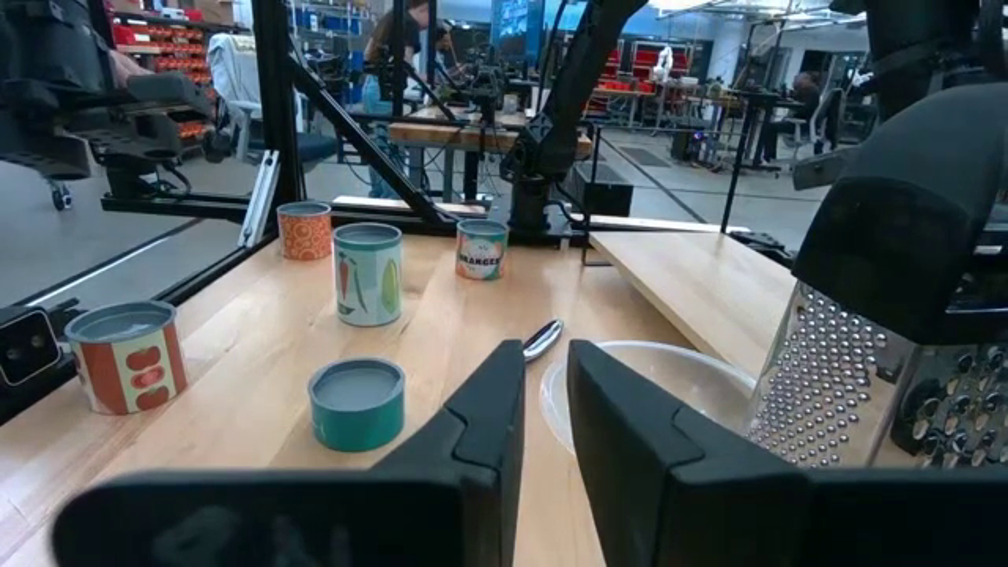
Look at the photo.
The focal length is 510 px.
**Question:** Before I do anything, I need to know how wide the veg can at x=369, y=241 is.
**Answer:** 5.9 cm.

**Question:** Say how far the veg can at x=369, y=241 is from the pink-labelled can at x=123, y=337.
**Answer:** 21.7 cm.

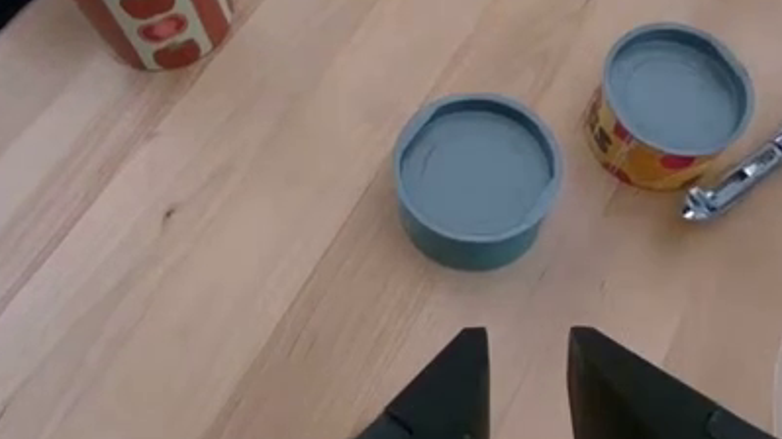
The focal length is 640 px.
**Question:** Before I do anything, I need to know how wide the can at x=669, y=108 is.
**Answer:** 7.0 cm.

